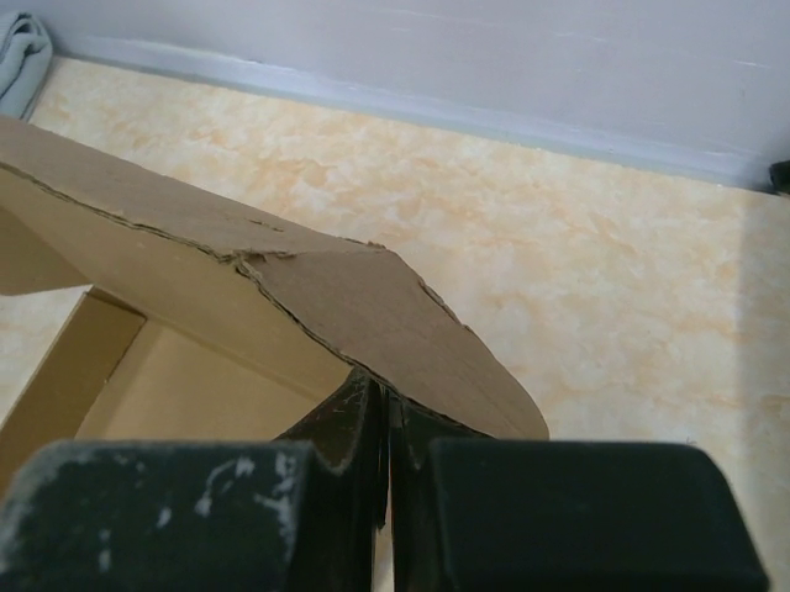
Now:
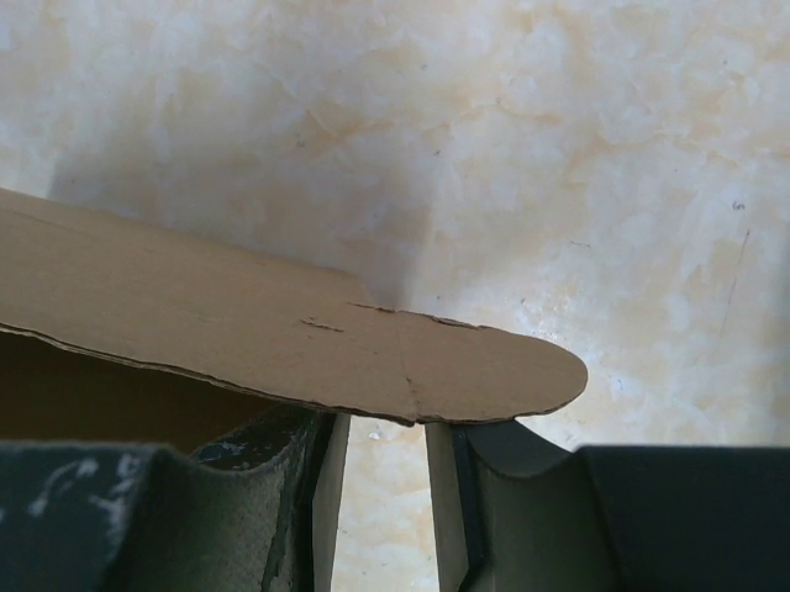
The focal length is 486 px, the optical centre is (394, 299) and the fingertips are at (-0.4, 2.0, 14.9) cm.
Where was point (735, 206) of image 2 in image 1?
[688, 442]
